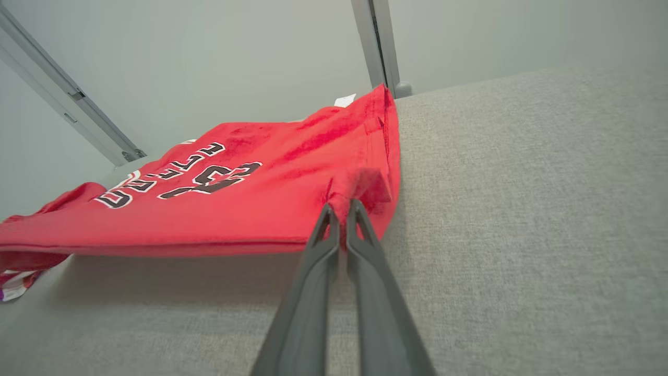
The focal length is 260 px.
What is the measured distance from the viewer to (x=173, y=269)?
236 millimetres

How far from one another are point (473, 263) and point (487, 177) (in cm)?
7.6

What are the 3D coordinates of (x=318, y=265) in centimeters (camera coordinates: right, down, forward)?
(-0.4, 2.2, 7.2)

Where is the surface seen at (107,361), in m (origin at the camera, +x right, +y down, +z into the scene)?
(-0.181, 0.139, 0.194)

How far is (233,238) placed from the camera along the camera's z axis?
0.474 ft

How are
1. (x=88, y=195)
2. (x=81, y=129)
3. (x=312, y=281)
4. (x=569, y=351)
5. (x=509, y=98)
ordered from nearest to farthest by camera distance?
1. (x=312, y=281)
2. (x=569, y=351)
3. (x=509, y=98)
4. (x=88, y=195)
5. (x=81, y=129)

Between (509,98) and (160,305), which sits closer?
(160,305)

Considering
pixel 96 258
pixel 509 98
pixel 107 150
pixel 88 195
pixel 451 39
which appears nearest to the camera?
pixel 509 98

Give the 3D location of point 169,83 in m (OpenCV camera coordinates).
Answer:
(-0.508, -0.319, 0.776)

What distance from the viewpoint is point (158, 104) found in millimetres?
837

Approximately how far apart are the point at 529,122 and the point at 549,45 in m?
0.501

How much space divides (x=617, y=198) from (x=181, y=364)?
1.016ft

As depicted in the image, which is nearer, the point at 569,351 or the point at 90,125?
the point at 569,351

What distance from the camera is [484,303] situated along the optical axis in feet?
0.462

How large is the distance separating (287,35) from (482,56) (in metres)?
0.466

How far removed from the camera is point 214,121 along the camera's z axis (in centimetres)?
85.0

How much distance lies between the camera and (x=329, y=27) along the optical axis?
1.973ft

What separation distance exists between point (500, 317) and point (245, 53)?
2.497 ft

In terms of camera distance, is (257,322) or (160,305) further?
(160,305)

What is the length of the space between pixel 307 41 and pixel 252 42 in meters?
0.144

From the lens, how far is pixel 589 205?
0.521 feet

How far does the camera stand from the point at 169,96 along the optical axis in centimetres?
80.9

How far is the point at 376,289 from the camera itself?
6.5cm
